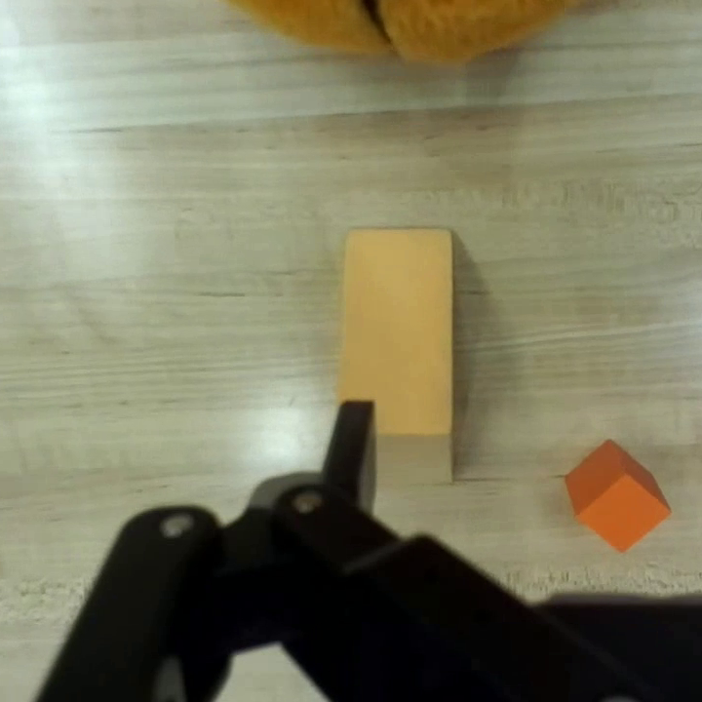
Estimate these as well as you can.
Identify whichever of the tan block at pixel (397, 331) and the table at pixel (59, 391) lies farther from the camera. Tell me briefly. -> Farther: the table
What does the tan block at pixel (397, 331) measure across? Tell me briefly. -> Close to 3.9 cm.
Depth of the triangular block at pixel (617, 496) from the viewer? Tell me briefly. -> Roughly 26.9 cm from the viewpoint.
